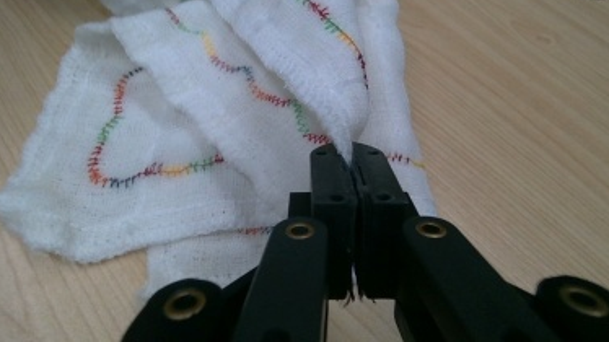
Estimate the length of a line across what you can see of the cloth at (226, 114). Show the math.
True span ≈ 15.7 cm
Opposite edges: (23, 152), (403, 82)
Span in pixels = √((403 − 23)² + (152 − 82)²) = 386 px
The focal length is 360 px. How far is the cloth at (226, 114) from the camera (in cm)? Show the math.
Depth = focal length × true span ÷ span in pixels = 360 × 15.7 ÷ 386 = 14.6 cm
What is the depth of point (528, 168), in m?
0.18
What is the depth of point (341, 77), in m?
0.12
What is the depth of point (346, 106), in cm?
11.2
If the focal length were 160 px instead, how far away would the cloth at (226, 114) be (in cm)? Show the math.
Depth = focal length × true span ÷ span in pixels = 160 × 15.7 ÷ 386 = 6.5 cm
